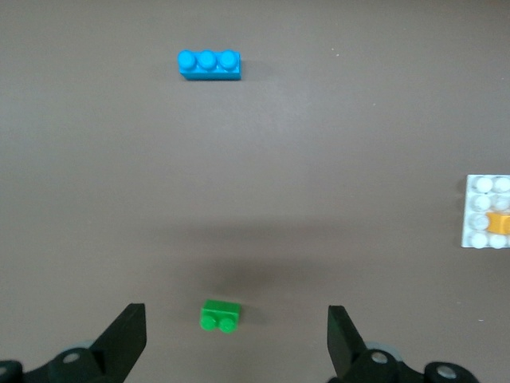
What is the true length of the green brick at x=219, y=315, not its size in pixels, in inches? 2.6 inches
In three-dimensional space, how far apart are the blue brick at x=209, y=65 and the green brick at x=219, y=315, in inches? 16.2 inches
